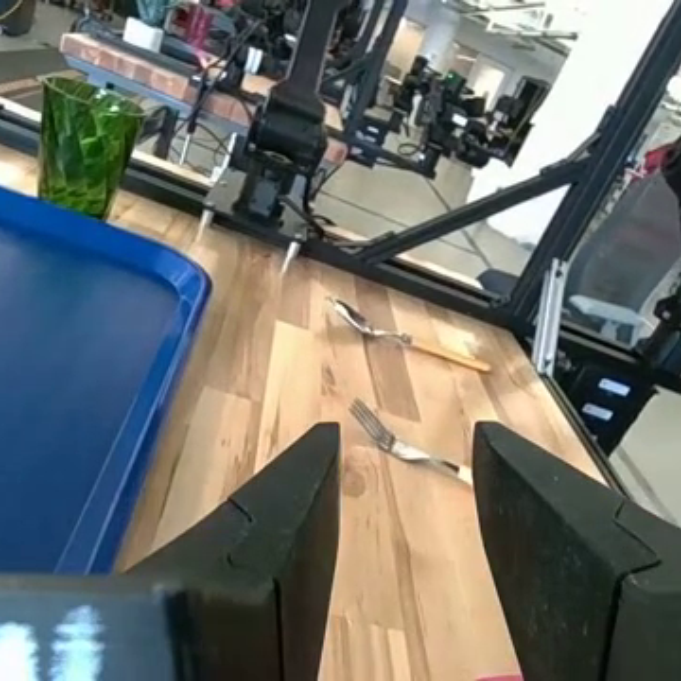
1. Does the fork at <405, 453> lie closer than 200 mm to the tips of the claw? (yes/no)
no
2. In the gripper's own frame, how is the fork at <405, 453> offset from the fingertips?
24 mm to the right, 173 mm down, 303 mm forward
